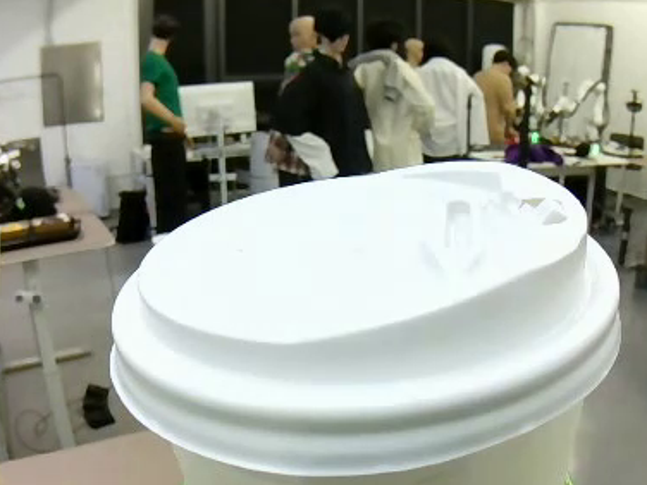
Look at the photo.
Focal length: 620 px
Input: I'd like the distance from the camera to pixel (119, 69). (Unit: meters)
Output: 6.15 m
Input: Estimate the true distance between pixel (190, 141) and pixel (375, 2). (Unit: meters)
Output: 3.48 m
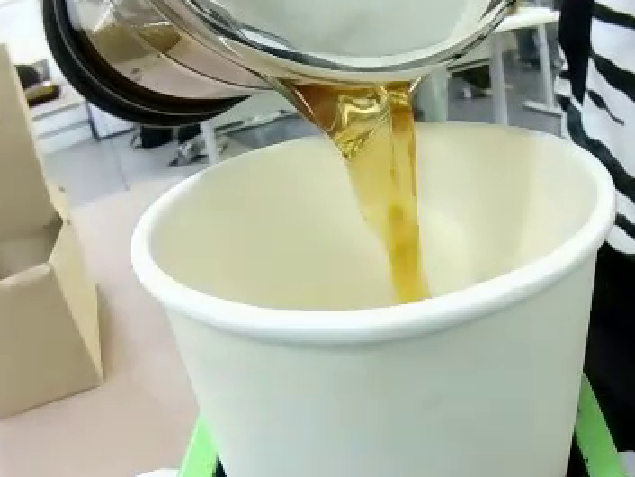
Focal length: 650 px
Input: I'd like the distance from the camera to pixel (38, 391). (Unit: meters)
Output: 0.39 m
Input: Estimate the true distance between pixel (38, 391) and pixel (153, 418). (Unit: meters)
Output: 0.09 m
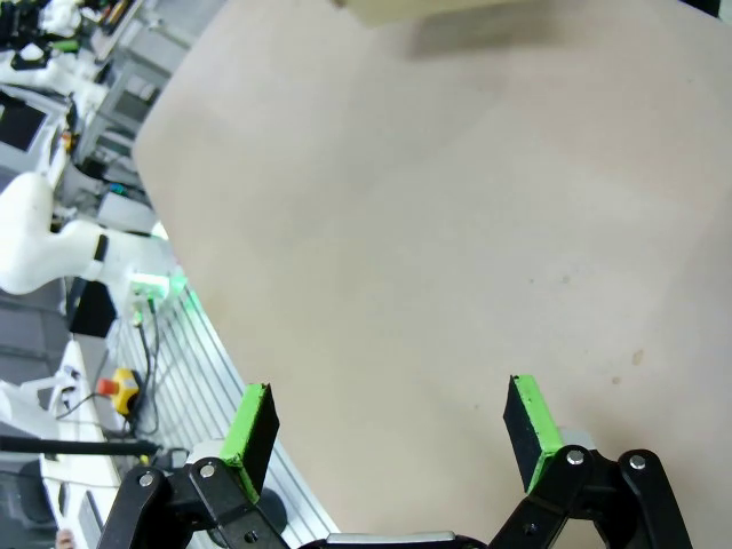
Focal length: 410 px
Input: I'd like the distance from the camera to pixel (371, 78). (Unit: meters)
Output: 0.43 m
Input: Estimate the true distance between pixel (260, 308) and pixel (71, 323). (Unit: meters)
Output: 2.23 m
